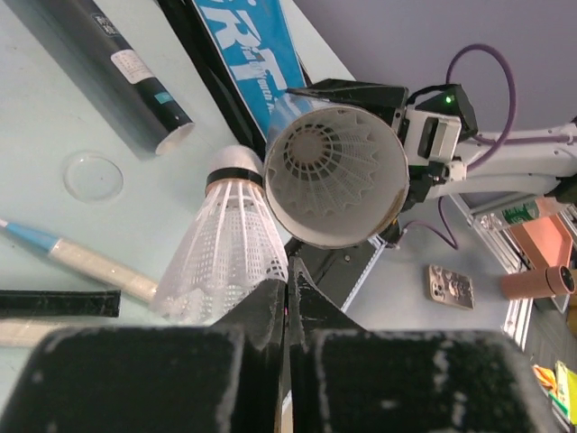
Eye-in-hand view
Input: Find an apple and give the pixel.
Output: I don't see an apple.
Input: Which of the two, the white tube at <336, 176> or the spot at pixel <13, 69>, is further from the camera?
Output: The spot at pixel <13, 69>
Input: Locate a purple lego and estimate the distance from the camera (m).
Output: I don't see any purple lego in this image.
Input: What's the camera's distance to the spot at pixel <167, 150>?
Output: 0.498m
